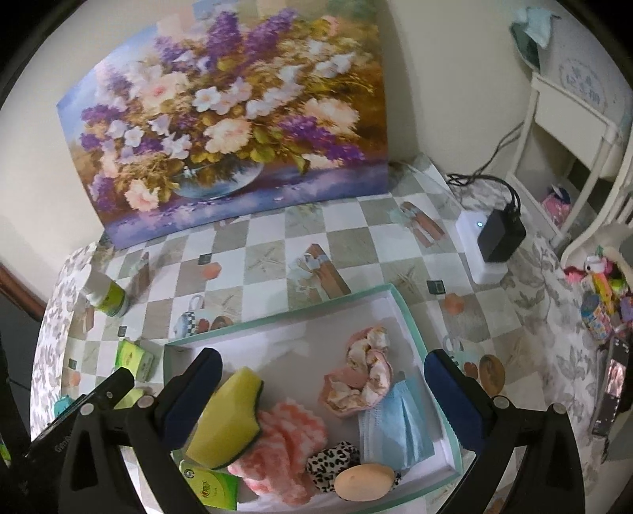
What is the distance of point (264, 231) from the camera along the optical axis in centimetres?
37.2

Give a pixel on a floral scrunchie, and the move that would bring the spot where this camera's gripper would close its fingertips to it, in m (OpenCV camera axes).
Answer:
(359, 376), offset (0.037, 0.059, 0.092)

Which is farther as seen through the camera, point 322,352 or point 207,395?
point 322,352

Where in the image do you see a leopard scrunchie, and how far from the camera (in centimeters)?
(333,463), 16.0 centimeters

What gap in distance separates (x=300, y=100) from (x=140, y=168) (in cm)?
29.7

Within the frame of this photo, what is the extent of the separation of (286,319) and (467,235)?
28.1 centimetres

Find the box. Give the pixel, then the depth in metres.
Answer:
[276, 320], 0.273 metres

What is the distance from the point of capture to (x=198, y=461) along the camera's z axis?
5.30 inches

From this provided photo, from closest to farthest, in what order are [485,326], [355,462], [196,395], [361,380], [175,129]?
[196,395] → [355,462] → [361,380] → [485,326] → [175,129]

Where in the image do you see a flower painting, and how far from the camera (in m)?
[229, 130], 0.298 m

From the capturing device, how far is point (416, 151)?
0.425m

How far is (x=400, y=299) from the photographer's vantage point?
0.257 metres

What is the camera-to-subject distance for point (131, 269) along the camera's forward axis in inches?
14.96

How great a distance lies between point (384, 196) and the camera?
15.37 inches

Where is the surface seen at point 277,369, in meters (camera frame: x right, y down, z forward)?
(-0.049, 0.103, 0.258)

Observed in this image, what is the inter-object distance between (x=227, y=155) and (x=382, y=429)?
412 mm

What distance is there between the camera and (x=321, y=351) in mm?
264

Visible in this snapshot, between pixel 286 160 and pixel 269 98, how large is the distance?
0.105 meters

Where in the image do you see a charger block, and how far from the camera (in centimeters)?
(500, 237), 22.9 centimeters

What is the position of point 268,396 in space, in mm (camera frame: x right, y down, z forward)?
(-58, 130, 242)

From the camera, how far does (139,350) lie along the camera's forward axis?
0.863ft

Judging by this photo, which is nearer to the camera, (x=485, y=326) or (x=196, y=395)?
(x=196, y=395)

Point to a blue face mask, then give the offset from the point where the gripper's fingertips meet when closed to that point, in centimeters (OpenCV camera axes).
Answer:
(395, 422), offset (6.6, 9.5, 5.6)
